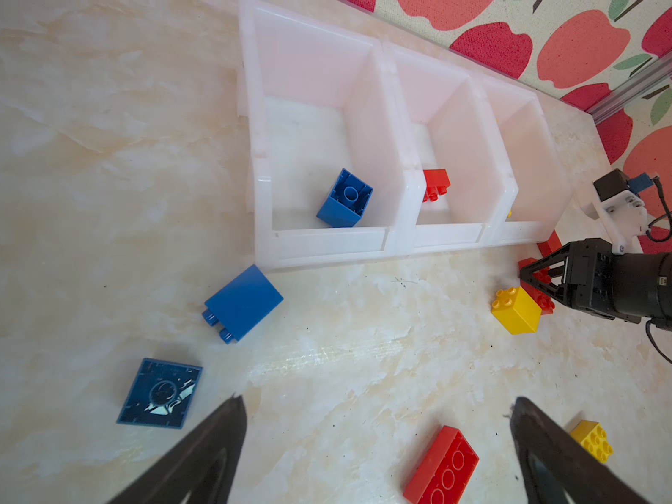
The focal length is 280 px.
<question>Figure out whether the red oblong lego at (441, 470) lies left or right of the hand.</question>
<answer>It's right for the red oblong lego at (441, 470).</answer>
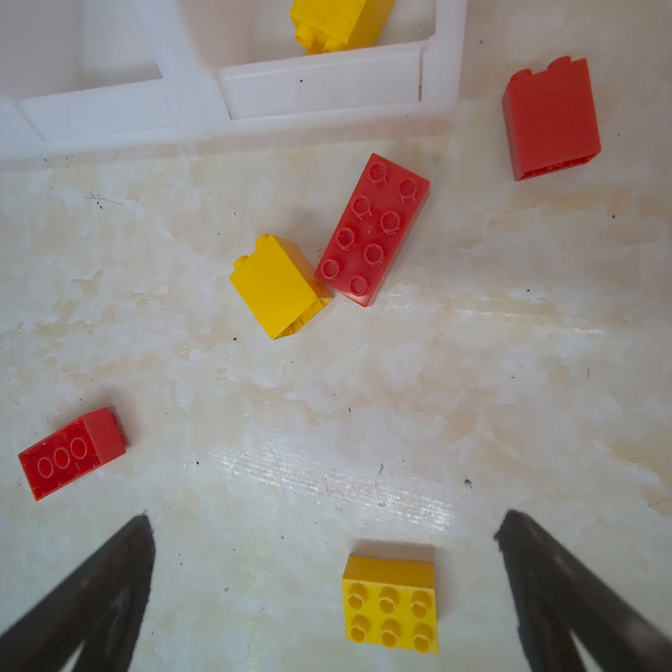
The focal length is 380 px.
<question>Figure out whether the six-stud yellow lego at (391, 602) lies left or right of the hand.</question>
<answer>It's right for the six-stud yellow lego at (391, 602).</answer>
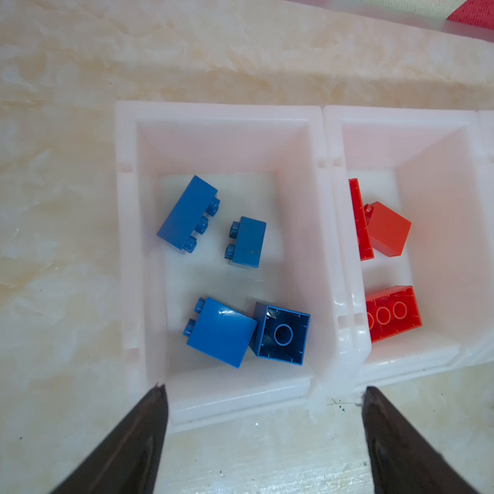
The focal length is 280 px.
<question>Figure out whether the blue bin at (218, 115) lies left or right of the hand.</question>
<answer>It's left for the blue bin at (218, 115).</answer>
